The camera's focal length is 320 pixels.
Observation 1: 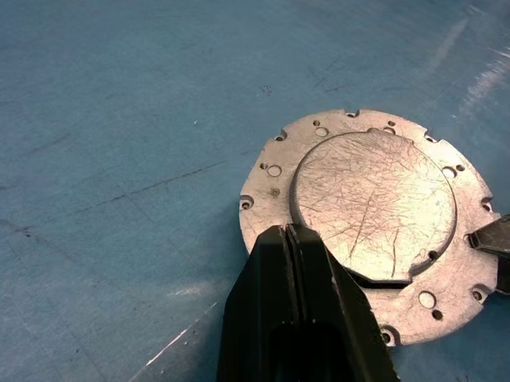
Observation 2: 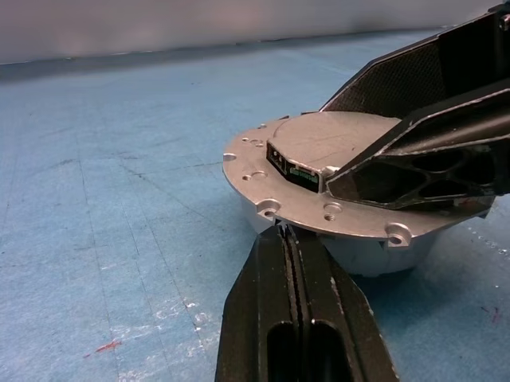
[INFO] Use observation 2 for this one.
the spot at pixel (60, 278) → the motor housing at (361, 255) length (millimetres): 112
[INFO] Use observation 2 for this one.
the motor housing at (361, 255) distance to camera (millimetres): 98
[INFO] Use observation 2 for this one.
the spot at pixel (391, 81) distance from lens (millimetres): 121
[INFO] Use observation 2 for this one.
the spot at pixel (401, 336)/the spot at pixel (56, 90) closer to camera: spot at pixel (401, 336)
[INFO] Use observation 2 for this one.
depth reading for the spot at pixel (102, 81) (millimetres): 355
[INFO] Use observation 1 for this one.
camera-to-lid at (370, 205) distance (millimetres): 105
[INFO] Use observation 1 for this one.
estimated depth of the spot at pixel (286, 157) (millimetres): 120
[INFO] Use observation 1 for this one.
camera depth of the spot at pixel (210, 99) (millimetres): 189
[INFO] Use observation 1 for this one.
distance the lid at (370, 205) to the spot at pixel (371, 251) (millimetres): 17
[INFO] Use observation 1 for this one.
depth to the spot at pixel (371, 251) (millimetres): 97
